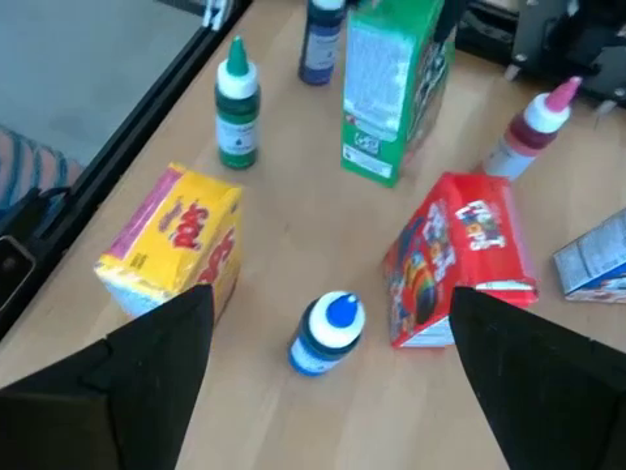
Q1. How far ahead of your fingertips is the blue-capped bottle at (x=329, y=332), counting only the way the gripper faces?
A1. approximately 0.090 m

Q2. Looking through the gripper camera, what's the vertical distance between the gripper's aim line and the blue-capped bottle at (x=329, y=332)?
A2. 0.068 m down

